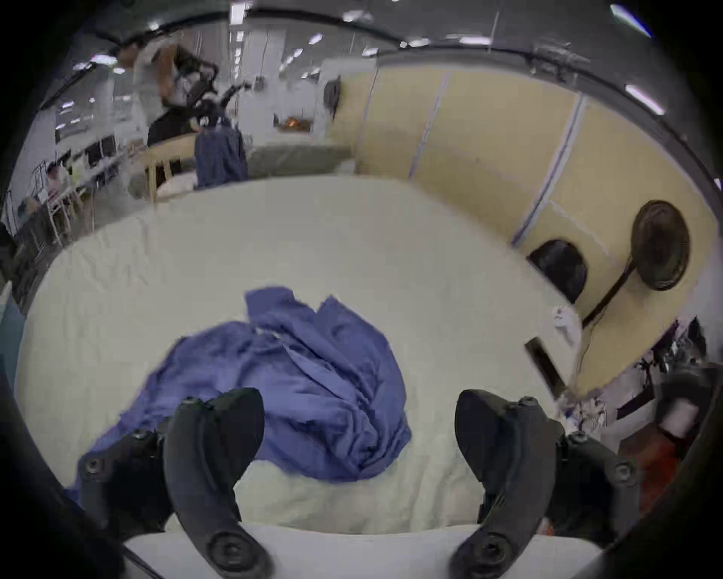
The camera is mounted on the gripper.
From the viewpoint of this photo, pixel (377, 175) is 1924mm away.
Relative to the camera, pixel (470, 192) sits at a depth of 1177mm.
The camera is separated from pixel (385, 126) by 1671mm.
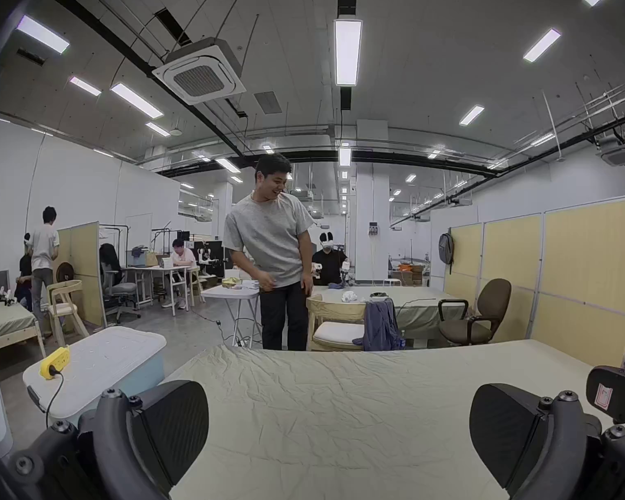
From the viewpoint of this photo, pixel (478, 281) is 2227mm away.
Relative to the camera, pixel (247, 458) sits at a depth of 424mm.
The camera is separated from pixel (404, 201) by 7979mm.
